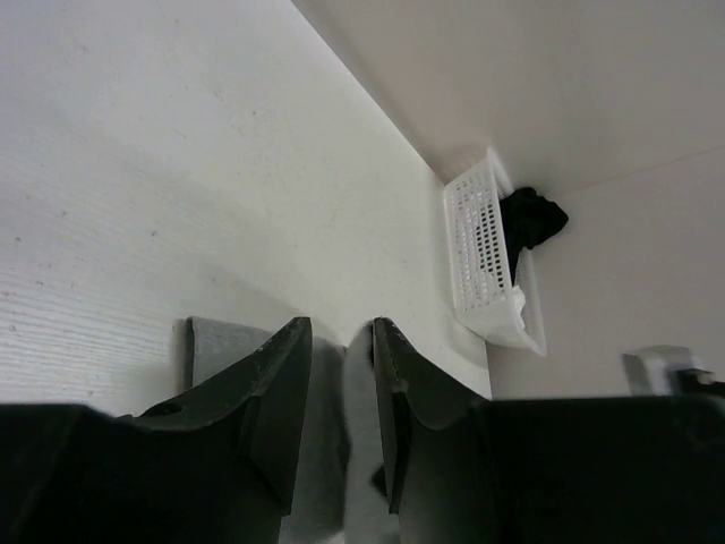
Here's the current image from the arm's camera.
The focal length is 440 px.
Is the spot at pixel <176, 271> more remote from the camera than the spot at pixel <663, 188>? Yes or no?
no

How much further from the camera does the spot at pixel <604, 257> appear to be than the spot at pixel <532, 27> in m?
0.271

The spot at pixel <510, 196> vs the spot at pixel <428, 348>, which is nearer the lens?
spot at pixel <428, 348>

Work out how far the spot at pixel <506, 379> is from the camera's viewpoint. I need it in m.
0.877

